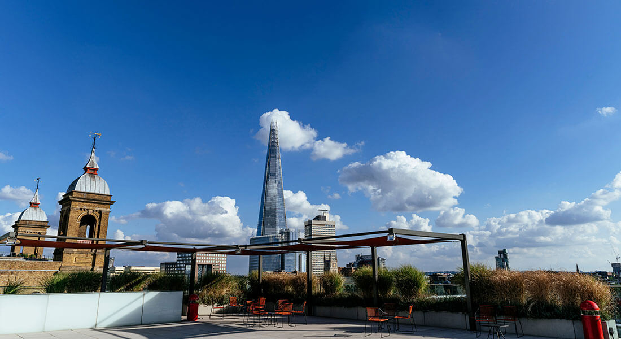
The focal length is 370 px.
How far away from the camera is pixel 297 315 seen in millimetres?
13359

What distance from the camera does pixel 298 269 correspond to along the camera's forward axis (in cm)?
1891

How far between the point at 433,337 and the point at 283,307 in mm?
5074

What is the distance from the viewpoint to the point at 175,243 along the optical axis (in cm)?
1030

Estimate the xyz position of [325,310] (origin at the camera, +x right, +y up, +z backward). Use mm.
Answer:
(522, -4911, -12781)

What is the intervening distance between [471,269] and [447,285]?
1765 millimetres

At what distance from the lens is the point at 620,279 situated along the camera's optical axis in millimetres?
9820

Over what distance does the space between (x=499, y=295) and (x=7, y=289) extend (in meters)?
14.4

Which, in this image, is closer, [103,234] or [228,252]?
[228,252]

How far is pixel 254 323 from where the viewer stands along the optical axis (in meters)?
11.3

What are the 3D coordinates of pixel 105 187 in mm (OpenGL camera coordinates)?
(-13450, -1169, -24094)

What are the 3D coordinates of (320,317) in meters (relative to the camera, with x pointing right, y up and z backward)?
(0.36, -5.11, -12.68)

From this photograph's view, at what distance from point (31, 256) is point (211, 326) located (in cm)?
2794

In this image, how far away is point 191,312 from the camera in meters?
11.8

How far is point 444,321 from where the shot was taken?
9664 mm

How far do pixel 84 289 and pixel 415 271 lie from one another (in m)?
11.6

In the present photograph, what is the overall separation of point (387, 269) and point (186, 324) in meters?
6.42

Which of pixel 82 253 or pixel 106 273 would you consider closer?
pixel 106 273

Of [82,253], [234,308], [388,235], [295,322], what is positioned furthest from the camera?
[82,253]

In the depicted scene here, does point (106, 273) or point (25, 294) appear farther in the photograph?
point (106, 273)

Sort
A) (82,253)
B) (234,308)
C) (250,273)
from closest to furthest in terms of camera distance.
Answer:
(234,308), (250,273), (82,253)

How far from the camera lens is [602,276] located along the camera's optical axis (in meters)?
8.38

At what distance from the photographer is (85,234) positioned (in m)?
23.7
